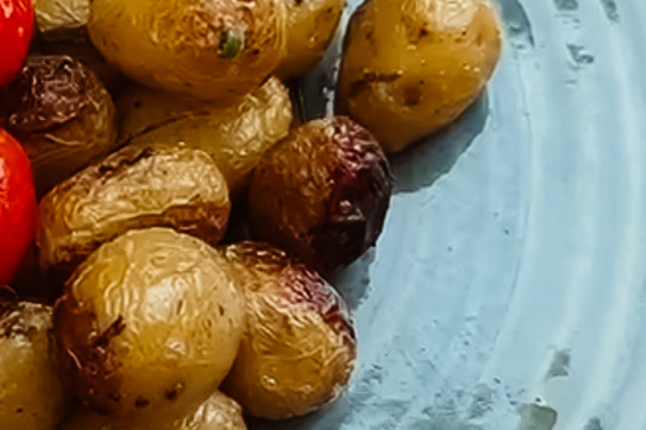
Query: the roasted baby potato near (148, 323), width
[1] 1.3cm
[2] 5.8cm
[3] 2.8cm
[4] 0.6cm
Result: 3
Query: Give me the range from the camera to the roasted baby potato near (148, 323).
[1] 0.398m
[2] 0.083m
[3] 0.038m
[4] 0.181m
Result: 1
